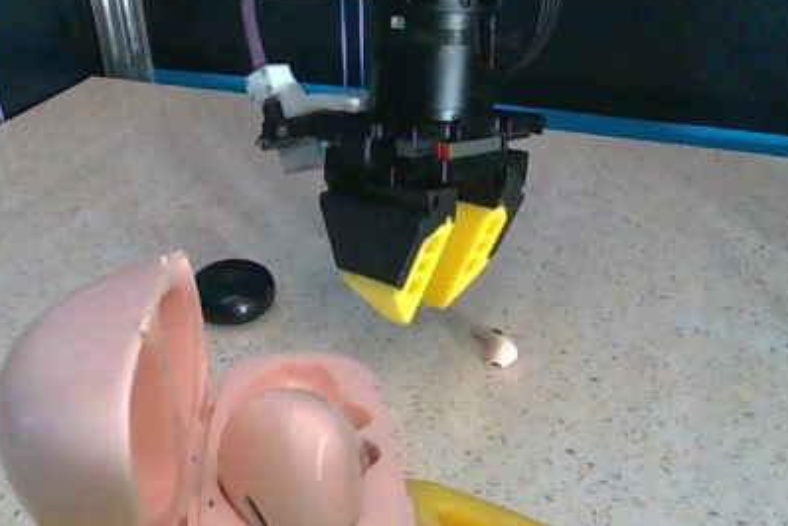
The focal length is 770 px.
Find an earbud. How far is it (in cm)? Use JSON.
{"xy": [293, 461], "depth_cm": 6.4}
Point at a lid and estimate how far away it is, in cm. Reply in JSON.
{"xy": [105, 380], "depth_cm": 6.1}
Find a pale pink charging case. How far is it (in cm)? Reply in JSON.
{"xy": [109, 420], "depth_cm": 5.8}
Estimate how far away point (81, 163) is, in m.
0.628
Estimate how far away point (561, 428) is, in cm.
34.4
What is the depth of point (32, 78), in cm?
75.0
